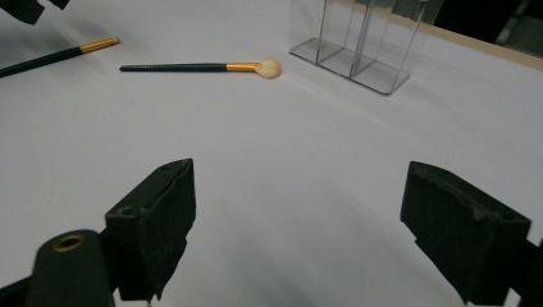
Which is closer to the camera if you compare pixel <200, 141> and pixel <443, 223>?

pixel <443, 223>

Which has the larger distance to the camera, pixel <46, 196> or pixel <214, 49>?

pixel <214, 49>

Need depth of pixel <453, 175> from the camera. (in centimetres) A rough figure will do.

8

